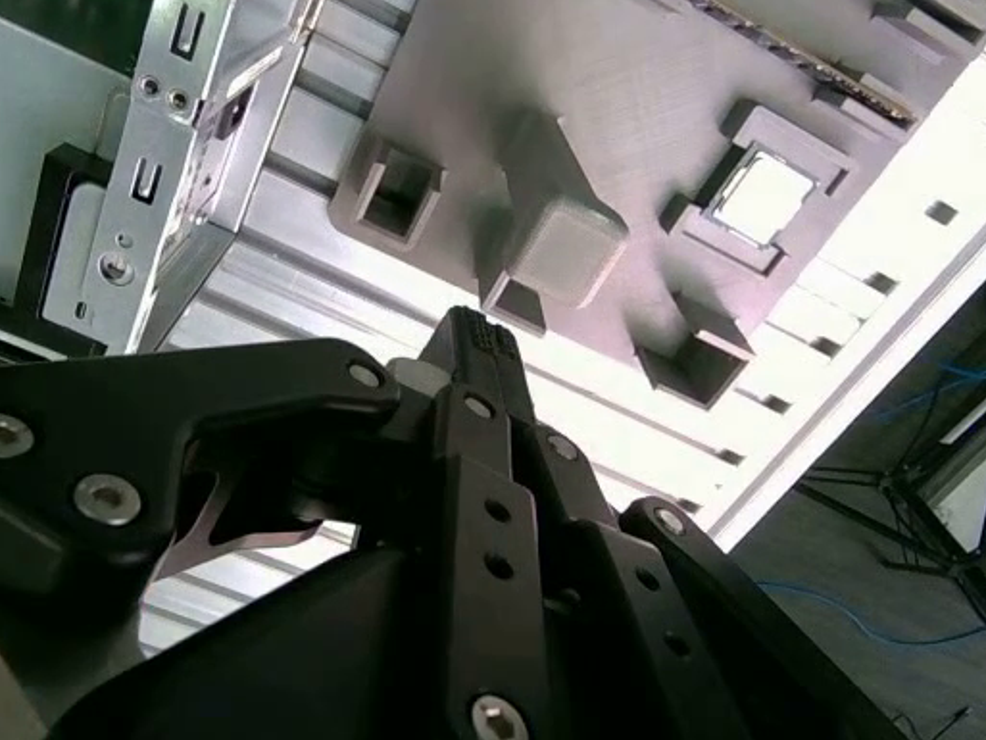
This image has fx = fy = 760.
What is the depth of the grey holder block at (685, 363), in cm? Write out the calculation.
Real size: about 4.6 cm
Edges: (665, 389), (724, 315)
Apparent size = sqrt((724 - 665)^2 + (389 - 315)^2) = 95 px
Distance from the camera = focal length * real size / apparent size = 760 * 4.6 / 95 = 36.8 cm
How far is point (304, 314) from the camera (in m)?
0.398
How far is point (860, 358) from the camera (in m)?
0.396
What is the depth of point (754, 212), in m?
0.339
